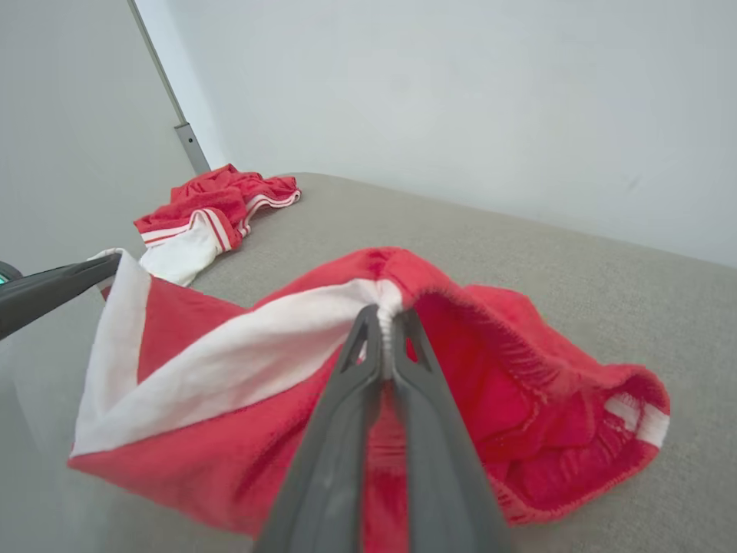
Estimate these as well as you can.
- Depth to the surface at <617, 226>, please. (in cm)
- 50.0 centimetres.
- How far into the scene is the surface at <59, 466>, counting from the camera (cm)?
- 27.7 centimetres.
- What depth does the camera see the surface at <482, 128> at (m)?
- 0.582 metres.
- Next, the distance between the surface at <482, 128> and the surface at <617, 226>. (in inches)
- 9.8 inches.
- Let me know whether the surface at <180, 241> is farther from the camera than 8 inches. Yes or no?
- Yes.
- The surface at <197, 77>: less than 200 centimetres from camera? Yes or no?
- Yes.
